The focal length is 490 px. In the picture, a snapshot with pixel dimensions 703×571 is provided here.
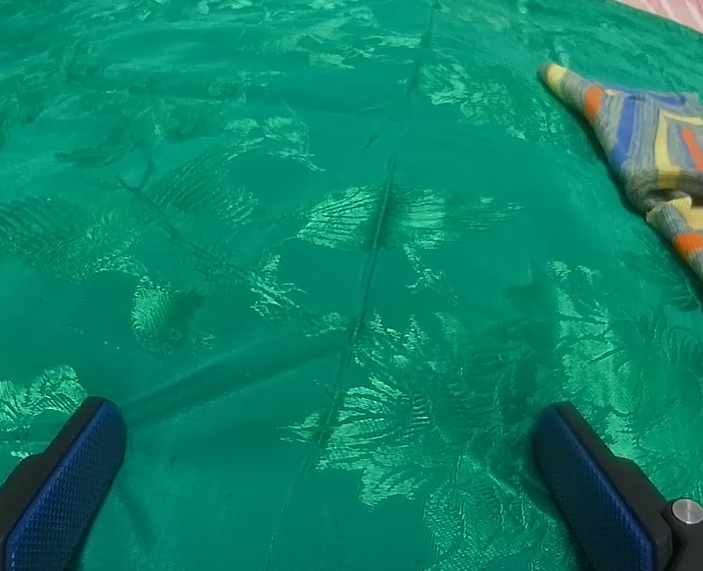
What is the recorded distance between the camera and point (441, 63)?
25.6 centimetres

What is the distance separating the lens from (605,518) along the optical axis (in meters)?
0.069

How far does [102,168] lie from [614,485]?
16.9 centimetres

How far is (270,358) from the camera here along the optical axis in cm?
10.3

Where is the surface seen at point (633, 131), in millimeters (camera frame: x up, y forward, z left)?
(71, 196, -135)

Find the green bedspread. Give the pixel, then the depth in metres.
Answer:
(255, 219), 0.136 metres

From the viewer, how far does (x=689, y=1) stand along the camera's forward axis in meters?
1.026

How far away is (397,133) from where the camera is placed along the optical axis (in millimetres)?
184

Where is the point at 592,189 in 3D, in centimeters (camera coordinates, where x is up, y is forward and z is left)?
(3.7, 17.1, -9.4)

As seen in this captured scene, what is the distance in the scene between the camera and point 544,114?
22.1 centimetres

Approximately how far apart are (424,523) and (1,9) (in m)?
0.592

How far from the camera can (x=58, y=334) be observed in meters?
0.099

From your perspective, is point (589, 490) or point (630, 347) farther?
point (630, 347)

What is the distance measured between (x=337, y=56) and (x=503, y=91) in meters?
0.091

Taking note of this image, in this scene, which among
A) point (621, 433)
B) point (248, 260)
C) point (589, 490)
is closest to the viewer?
point (589, 490)

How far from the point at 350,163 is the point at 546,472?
0.116m

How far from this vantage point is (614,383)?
106 millimetres

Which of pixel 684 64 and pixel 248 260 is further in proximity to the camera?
pixel 684 64
